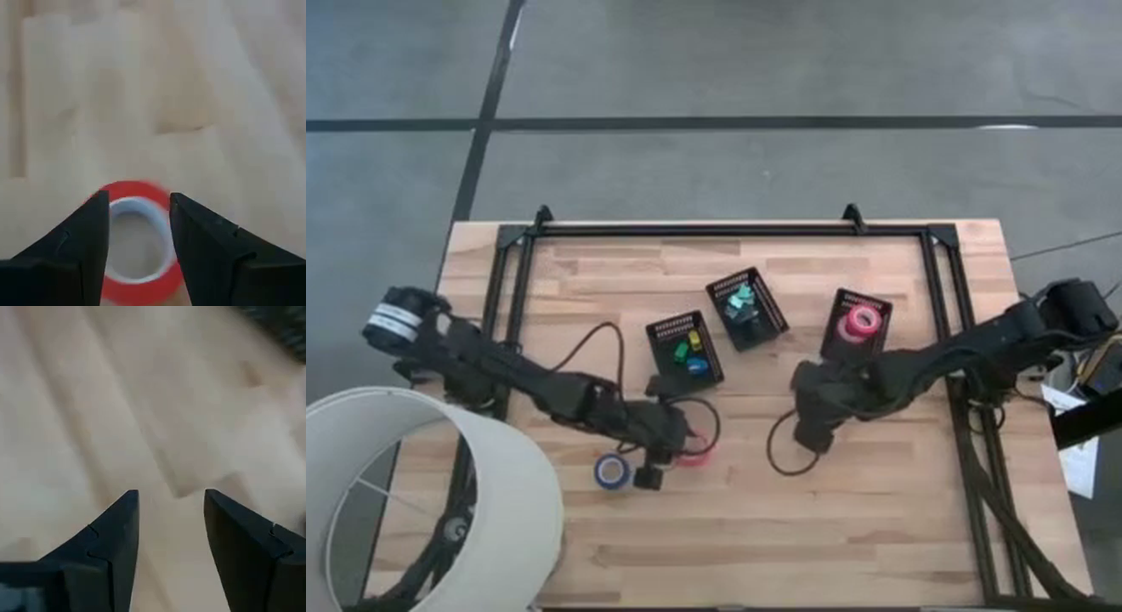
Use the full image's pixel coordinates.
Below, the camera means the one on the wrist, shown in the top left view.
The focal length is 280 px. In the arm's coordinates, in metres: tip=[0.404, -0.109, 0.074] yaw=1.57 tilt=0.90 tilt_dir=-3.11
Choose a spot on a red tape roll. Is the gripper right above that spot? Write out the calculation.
Red tape roll: at (133, 234)
Spot straight below the gripper: (135, 244)
Offset right in the picture ≈ -0.001 m
Offset up in the picture ≈ 0.006 m
Picture right, in the arm's axes = (cos(yaw), sin(yaw)) = (cos(1.57), sin(1.57)) = (0.001, 1.000)
Picture up, in the arm's axes = (-sin(yaw), cos(yaw)) = (-1.000, 0.001)
Move = offset right × picture right + offset up × picture up = -0.001 × (0.001, 1.000) + 0.006 × (-1.000, 0.001) = (-0.006, -0.001) m
Goal = tip + move = (0.404, -0.109) + (-0.006, -0.001) = (0.398, -0.110) m
Distance to move = √((-0.006)² + (-0.001)²) = 0.006 m
Lined up (within 0.02 m)? 0.006 < 0.02, so yes
